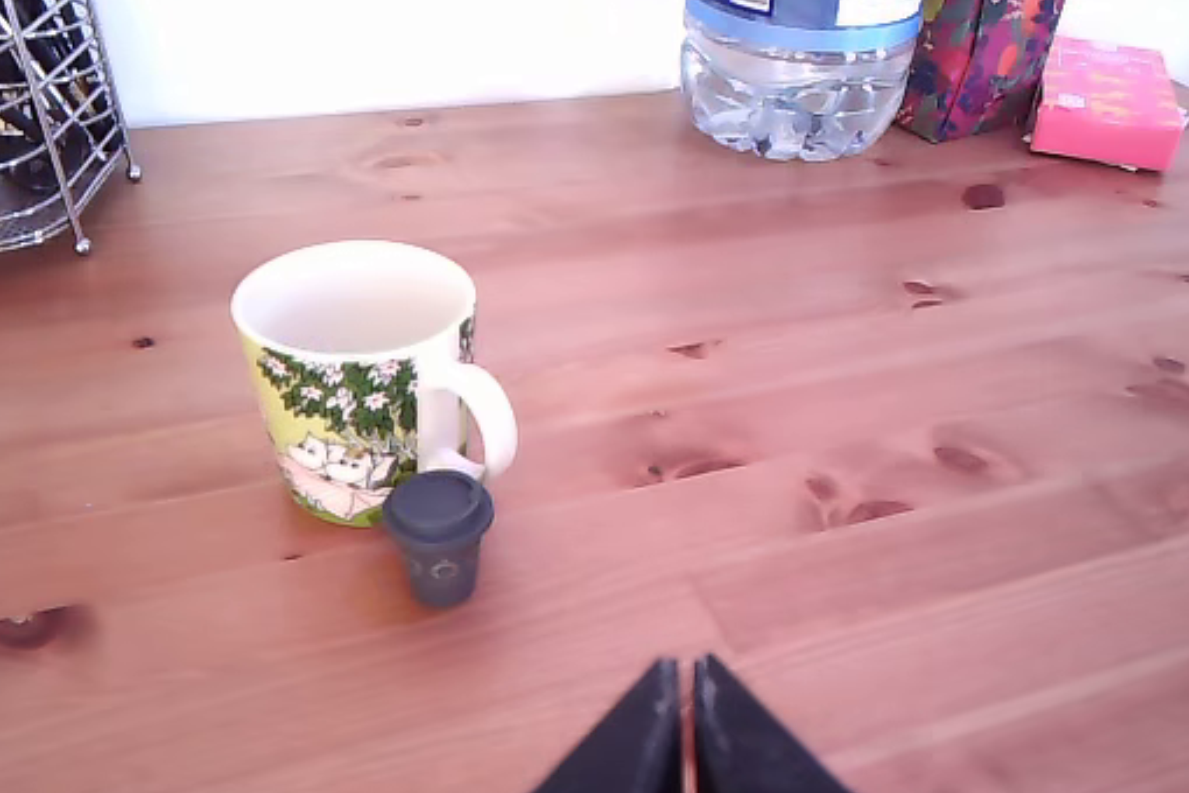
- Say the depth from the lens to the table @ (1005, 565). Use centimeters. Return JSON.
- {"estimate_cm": 37.6}
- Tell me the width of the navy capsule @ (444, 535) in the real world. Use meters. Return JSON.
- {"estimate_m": 0.029}
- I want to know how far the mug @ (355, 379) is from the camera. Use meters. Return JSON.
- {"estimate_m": 0.317}
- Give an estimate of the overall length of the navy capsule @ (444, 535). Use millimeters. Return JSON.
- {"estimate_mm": 42}
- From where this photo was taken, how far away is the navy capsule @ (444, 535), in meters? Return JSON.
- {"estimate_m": 0.311}
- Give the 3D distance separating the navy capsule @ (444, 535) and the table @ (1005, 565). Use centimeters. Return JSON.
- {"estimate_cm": 20.0}
